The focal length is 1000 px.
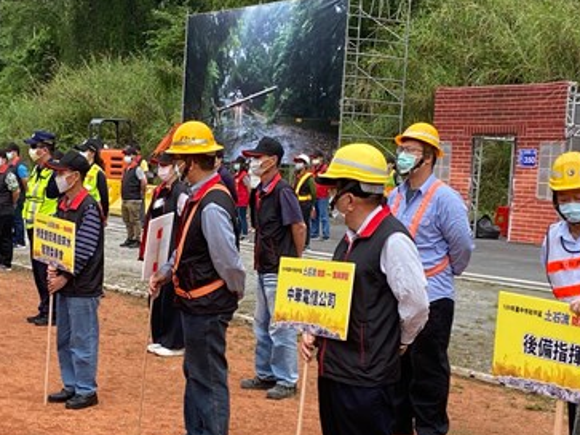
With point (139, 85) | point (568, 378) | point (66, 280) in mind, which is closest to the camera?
point (568, 378)

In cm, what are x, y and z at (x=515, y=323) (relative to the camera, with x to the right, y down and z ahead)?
(90, 43, 411)

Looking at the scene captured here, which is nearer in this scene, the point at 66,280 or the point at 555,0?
the point at 66,280

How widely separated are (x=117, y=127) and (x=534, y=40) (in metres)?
16.4

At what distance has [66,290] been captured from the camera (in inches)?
289

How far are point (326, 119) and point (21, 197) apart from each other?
13627mm

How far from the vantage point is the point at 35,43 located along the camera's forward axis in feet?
178

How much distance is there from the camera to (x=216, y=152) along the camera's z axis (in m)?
6.17

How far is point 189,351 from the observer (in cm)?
623

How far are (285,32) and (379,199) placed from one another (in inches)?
949

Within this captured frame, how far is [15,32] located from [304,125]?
3334cm

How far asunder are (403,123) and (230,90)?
5865mm

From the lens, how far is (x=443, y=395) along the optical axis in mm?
6901

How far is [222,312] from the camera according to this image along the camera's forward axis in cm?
615

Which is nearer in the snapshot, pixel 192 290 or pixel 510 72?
pixel 192 290

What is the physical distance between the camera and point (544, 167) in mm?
21246

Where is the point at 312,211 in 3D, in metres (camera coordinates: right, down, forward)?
(0.42, -0.10, 19.58)

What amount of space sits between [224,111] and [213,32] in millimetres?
2639

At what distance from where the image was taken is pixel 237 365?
931cm

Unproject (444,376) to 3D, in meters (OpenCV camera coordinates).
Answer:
(1.04, 1.07, 6.83)

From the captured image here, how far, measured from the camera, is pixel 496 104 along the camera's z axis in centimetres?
2259

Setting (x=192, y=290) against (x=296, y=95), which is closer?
(x=192, y=290)

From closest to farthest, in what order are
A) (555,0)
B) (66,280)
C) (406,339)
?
(406,339)
(66,280)
(555,0)
